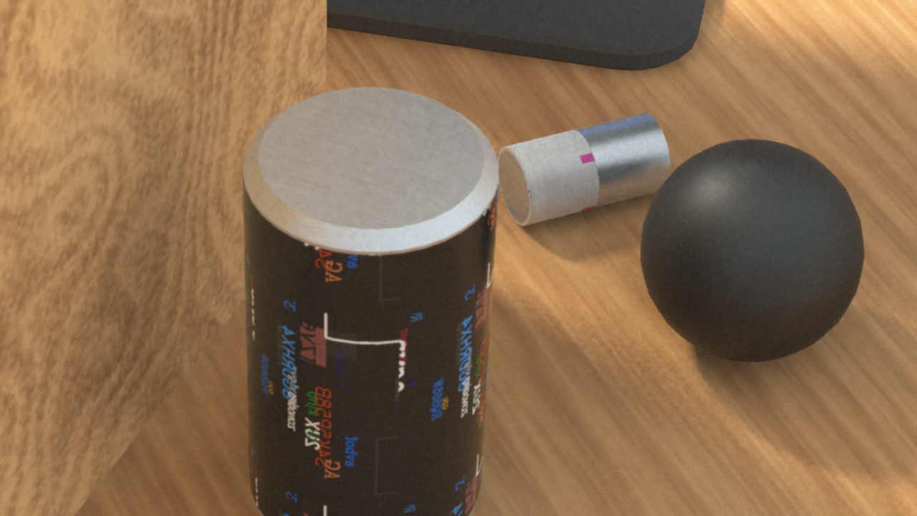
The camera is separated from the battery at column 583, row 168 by 83.4 cm.
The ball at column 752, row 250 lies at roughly 75.6 cm from the camera.
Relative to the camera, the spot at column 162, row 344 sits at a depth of 76.6 cm.
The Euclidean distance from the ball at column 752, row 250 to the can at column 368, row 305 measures 14.1 cm.
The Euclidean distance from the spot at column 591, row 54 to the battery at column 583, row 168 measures 8.3 cm.
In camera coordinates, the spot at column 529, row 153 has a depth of 83.2 cm.
